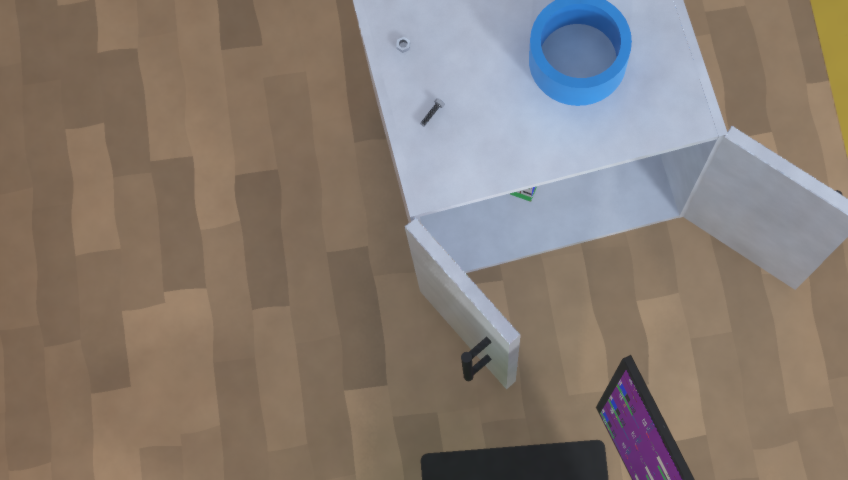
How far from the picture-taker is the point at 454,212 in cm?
160.4

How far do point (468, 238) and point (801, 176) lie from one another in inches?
16.94

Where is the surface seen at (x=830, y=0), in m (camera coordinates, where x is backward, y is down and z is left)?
(-2.386, -0.419, -0.711)

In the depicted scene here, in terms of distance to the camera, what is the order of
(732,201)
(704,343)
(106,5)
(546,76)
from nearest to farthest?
1. (546,76)
2. (732,201)
3. (704,343)
4. (106,5)

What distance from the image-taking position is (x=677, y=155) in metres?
1.52

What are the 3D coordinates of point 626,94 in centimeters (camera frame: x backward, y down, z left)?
(-133.0, -14.2, -19.7)

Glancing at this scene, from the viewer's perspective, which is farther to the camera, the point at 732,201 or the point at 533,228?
the point at 533,228

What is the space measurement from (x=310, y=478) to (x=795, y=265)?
1.936 ft

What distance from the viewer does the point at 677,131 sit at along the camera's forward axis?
1.32 metres

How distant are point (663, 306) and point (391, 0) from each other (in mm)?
488

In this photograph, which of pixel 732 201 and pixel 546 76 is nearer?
pixel 546 76

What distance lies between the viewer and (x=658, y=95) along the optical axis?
4.357 feet

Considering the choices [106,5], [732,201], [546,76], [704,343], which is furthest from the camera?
[106,5]

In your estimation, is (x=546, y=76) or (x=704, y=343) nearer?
(x=546, y=76)

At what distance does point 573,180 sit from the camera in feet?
5.27

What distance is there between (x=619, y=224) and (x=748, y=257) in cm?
15.2

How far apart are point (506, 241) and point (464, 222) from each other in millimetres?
54

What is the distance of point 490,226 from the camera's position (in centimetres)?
159.8

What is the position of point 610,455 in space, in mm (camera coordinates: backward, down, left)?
(-1534, 242, -210)

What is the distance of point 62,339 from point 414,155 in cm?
53.5

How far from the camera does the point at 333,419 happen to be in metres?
1.56

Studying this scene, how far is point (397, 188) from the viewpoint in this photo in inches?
63.97

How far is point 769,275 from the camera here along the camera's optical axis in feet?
5.17
